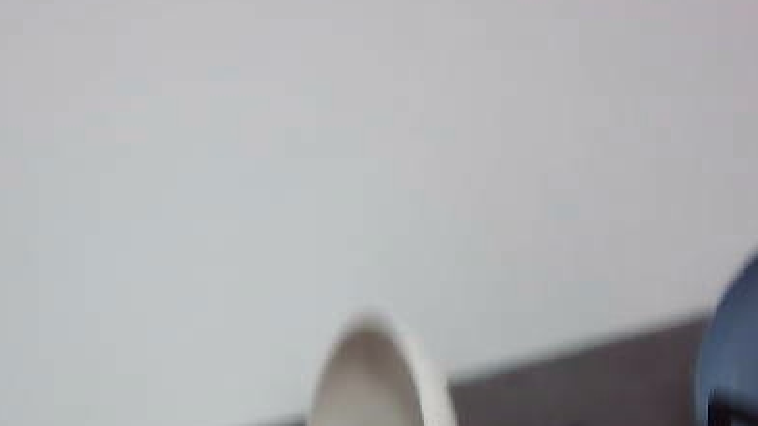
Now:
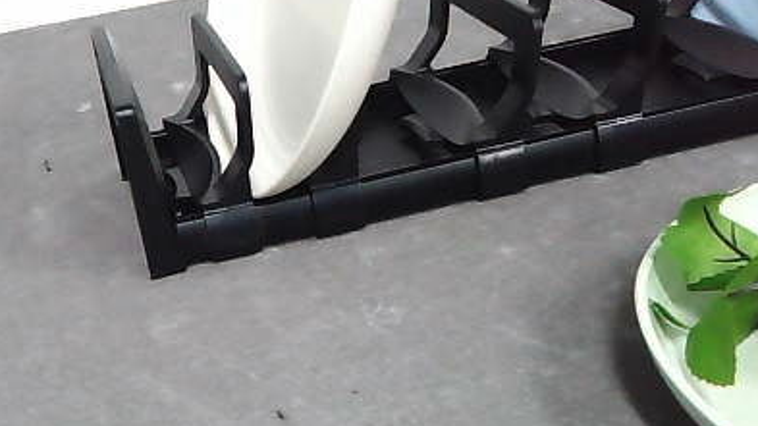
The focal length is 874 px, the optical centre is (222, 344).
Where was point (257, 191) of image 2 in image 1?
out of view
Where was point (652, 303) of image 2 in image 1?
out of view
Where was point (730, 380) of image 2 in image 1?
out of view
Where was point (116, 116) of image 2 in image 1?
out of view
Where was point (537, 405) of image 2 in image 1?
out of view
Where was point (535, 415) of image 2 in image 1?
out of view
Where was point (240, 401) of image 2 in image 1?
out of view
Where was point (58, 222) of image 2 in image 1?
out of view
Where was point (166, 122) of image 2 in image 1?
out of view
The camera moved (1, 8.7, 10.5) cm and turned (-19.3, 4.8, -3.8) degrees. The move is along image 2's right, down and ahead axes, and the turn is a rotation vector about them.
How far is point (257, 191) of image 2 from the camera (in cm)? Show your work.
Match in image 1: out of view, so can't triangulate
Depth ≈ 38.7 cm
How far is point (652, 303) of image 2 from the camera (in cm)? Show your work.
Match in image 1: out of view, so can't triangulate
Depth ≈ 29.2 cm
